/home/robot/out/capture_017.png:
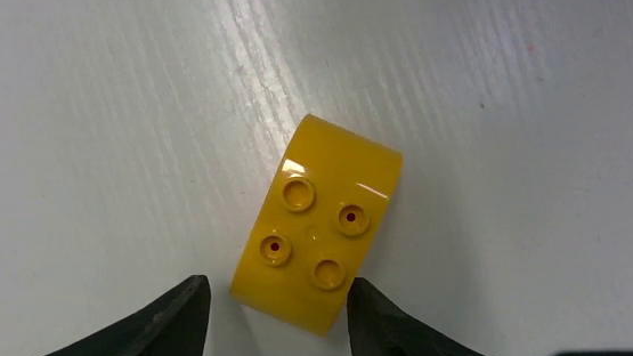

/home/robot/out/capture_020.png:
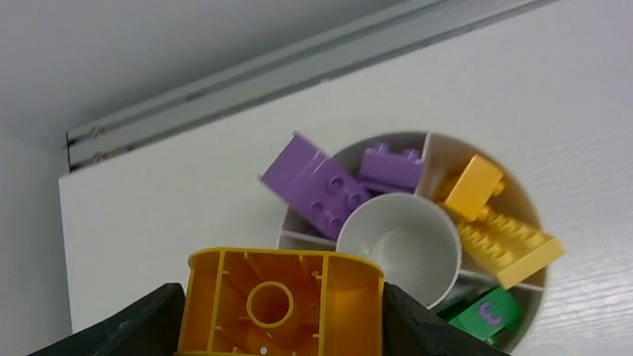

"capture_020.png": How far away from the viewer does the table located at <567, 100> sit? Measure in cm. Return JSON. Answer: {"value_cm": 31.2}
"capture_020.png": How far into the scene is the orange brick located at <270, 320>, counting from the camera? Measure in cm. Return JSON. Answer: {"value_cm": 12.9}
